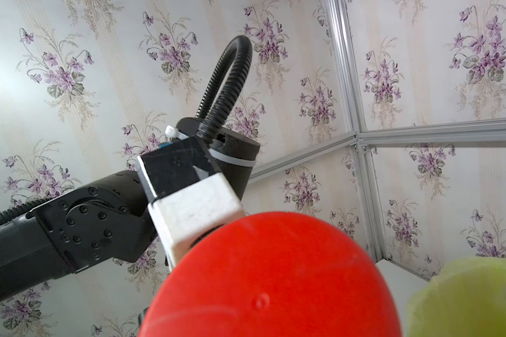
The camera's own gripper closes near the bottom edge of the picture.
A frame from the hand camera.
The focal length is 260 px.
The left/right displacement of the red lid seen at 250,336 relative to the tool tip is 6 millimetres left.
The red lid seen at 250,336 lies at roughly 57 millimetres from the camera.
